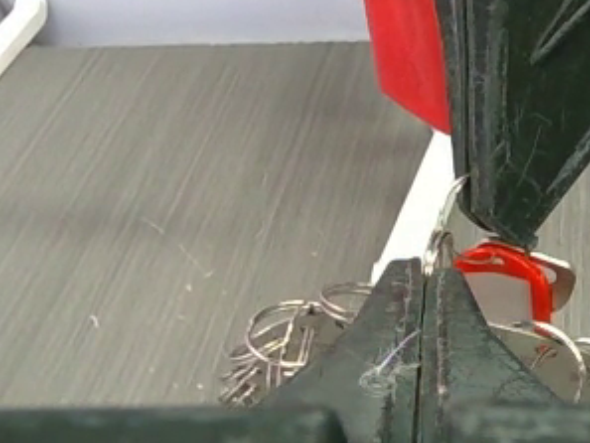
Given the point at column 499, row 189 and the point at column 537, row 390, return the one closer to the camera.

Comparing how far the point at column 499, row 189 and the point at column 537, row 390 are from the camera, the nearer is the point at column 537, row 390.

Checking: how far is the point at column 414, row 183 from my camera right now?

Measured from the camera, the point at column 414, row 183 is 22.9 inches away.

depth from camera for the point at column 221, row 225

The point at column 221, row 225 lies at roughly 25.0 inches from the camera.

